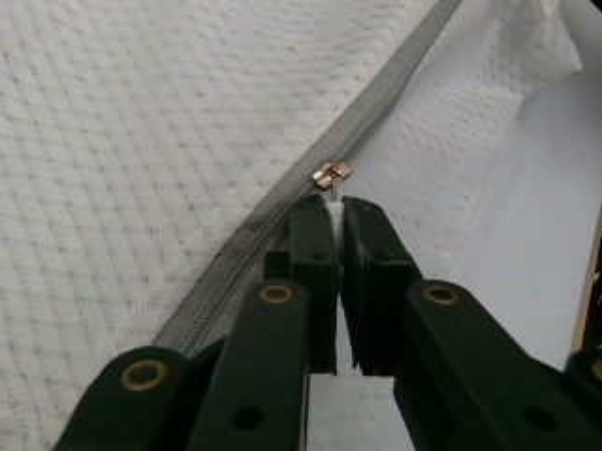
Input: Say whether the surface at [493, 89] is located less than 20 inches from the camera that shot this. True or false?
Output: true
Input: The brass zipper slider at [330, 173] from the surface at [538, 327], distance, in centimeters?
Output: around 13 centimeters
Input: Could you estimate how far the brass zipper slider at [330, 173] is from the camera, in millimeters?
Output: around 116 millimeters
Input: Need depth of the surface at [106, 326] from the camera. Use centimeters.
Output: around 10 centimeters
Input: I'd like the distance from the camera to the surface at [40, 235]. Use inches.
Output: around 4 inches
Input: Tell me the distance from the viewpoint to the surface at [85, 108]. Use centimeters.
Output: around 13 centimeters
